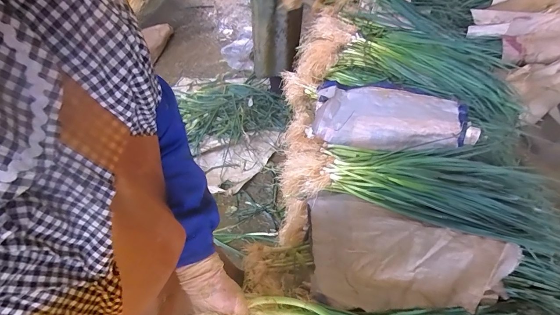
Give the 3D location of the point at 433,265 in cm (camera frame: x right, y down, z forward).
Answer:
(37.1, 26.0, 72.2)

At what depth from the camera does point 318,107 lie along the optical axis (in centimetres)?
116.6

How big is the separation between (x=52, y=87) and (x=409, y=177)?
871mm

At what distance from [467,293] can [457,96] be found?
0.84 metres

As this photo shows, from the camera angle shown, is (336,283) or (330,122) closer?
(336,283)

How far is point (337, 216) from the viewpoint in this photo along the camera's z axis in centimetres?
89.0

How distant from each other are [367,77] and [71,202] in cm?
119.4

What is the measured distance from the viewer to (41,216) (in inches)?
8.32

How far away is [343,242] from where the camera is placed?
790 millimetres

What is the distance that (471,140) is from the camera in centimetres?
105.2

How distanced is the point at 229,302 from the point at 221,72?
6.748 ft

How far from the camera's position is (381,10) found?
1.54 m

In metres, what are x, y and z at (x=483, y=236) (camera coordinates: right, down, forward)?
(0.525, 0.203, 0.772)

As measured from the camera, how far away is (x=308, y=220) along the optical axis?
0.91 metres

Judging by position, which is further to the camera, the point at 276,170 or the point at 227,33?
the point at 227,33

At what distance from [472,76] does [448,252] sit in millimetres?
829

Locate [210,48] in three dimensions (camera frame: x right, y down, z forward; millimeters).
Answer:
(-579, -911, 2495)

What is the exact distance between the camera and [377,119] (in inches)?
42.96

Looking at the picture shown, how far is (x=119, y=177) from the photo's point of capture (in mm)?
271

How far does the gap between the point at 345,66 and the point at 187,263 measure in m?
1.08

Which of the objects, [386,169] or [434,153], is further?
[434,153]

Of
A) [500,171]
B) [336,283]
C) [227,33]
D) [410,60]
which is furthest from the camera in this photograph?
[227,33]

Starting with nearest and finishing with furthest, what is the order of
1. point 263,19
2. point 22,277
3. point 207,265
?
point 22,277, point 207,265, point 263,19
